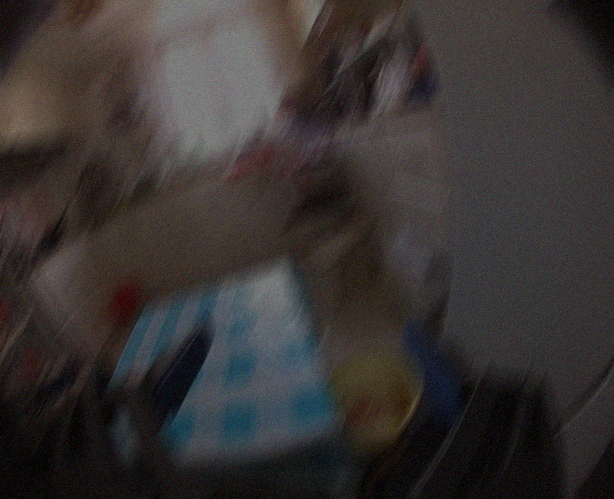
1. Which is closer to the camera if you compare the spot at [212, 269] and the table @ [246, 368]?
The table @ [246, 368]
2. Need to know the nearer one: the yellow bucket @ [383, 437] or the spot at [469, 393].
The spot at [469, 393]
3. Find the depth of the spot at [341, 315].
Roughly 104.1 centimetres
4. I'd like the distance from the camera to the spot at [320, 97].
Roughly 159.1 centimetres
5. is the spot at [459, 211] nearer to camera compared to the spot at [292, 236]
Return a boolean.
True
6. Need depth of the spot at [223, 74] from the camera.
Roughly 149.7 centimetres
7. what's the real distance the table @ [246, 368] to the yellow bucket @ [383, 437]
Roughly 30.0 centimetres
